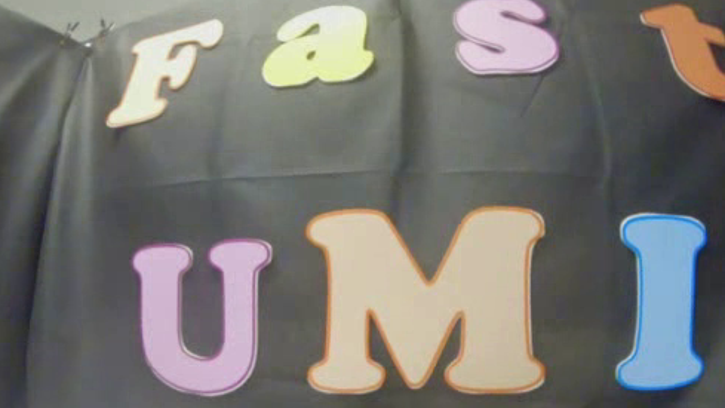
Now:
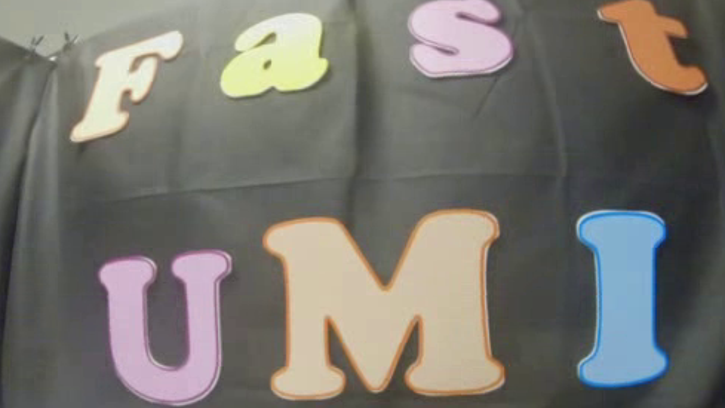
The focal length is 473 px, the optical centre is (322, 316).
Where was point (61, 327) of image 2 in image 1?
[91, 313]
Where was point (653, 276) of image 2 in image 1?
[692, 281]
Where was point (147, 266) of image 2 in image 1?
[183, 253]
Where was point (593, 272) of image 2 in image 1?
[635, 274]
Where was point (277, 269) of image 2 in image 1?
[320, 260]
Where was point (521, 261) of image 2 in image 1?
[564, 261]
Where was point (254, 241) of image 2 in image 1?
[296, 231]
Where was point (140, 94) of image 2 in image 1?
[178, 81]
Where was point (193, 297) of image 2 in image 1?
[230, 286]
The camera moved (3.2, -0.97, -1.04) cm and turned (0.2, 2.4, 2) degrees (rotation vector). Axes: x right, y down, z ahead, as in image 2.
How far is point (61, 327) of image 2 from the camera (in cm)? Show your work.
Match in image 1: (91, 313)
Lens distortion: too large to triangulate
Depth by eye ≈ 84.5 cm
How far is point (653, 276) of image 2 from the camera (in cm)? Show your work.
Match in image 1: (692, 281)
Lens distortion: too large to triangulate
Depth by eye ≈ 59.5 cm
